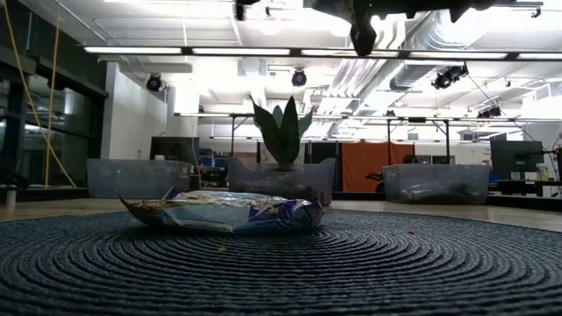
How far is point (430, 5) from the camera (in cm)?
40.5
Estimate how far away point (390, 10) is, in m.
0.407
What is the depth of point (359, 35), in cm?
47.1
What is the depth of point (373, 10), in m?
0.414
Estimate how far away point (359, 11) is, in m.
0.412
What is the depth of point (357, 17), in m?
0.410
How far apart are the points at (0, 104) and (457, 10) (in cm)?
66.6
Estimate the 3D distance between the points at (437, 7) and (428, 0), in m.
0.026
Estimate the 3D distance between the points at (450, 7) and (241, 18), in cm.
36.0
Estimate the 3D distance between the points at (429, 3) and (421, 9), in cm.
1.3
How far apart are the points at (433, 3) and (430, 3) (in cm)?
0.4
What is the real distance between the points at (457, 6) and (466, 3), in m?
0.017
